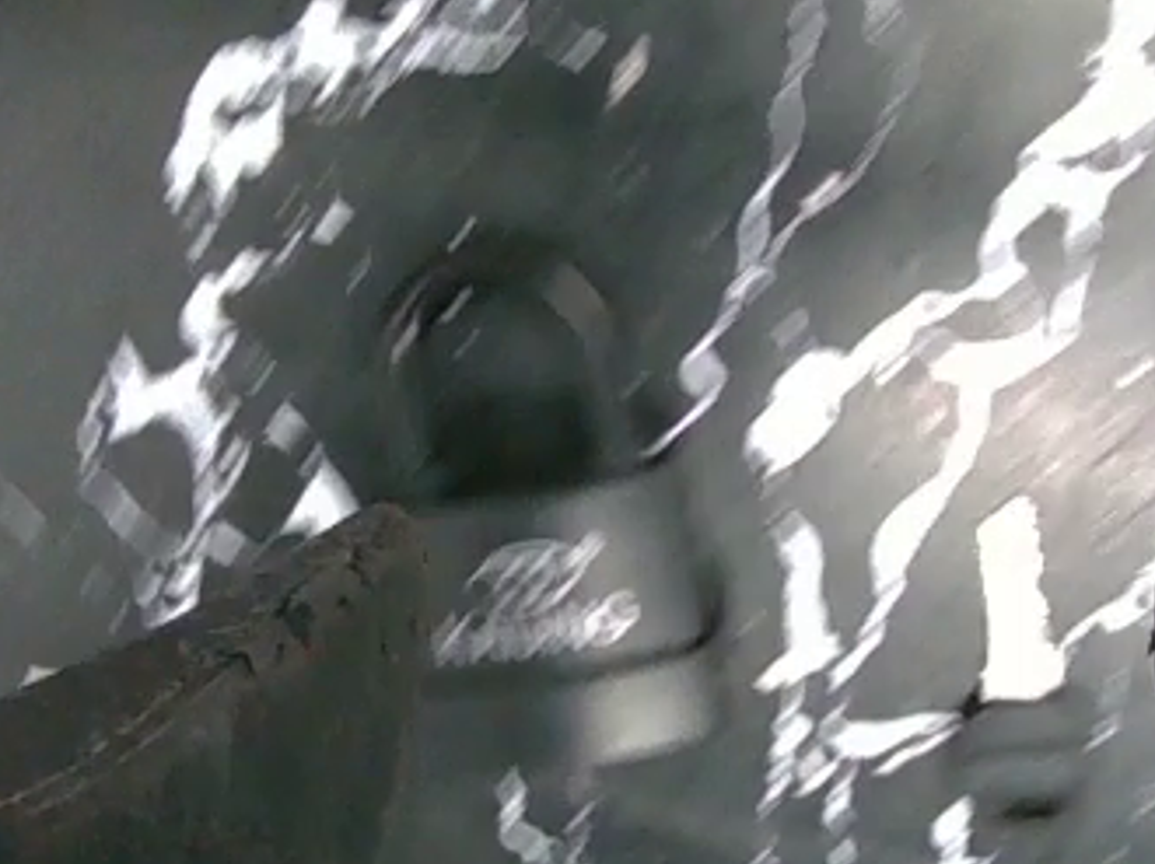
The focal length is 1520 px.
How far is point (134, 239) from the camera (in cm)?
25.7
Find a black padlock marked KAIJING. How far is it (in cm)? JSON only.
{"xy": [572, 568], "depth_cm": 24.4}
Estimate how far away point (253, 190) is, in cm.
25.4
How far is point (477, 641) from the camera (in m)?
0.25
